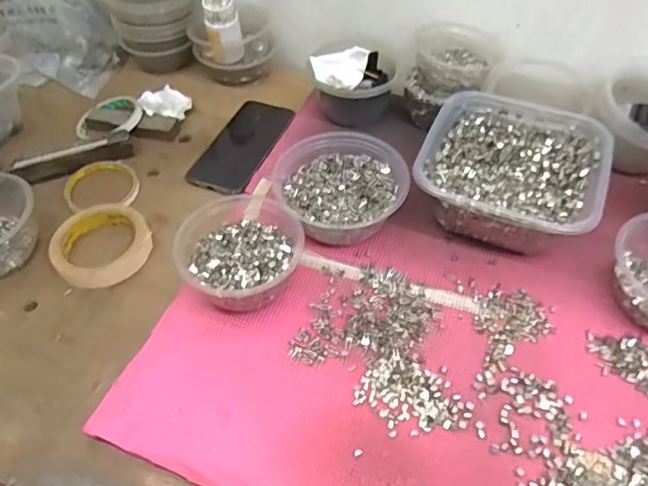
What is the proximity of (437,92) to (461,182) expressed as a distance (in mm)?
138

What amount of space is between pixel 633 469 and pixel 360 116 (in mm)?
467

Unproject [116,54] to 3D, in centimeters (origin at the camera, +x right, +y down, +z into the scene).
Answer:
(-30.9, -28.1, 77.1)

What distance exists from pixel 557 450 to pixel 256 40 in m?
0.600

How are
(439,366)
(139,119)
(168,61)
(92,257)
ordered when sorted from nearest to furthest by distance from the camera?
1. (439,366)
2. (92,257)
3. (139,119)
4. (168,61)

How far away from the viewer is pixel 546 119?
0.563 metres

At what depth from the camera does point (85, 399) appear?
45.5 cm

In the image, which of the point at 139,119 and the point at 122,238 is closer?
the point at 122,238

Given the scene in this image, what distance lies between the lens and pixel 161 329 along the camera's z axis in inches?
19.16

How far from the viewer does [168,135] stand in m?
0.662

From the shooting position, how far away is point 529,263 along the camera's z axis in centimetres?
52.1

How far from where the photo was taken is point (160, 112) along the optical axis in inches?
26.19

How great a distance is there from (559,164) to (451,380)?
26.1 centimetres

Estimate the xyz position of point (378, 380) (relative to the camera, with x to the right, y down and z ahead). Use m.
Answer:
(0.046, 0.118, 0.449)

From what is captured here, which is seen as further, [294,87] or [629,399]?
[294,87]

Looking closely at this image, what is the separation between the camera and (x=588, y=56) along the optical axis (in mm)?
610

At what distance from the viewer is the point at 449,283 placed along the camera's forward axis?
1.681 ft

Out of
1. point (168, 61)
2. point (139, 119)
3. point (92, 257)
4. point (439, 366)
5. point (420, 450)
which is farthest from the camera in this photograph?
point (168, 61)

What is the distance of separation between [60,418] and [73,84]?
0.488 m

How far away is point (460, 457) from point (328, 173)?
0.308 m

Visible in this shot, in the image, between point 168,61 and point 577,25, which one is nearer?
point 577,25

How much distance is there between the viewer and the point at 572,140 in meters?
0.550

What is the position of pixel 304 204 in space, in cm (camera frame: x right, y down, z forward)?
(-2.0, -3.9, 51.8)
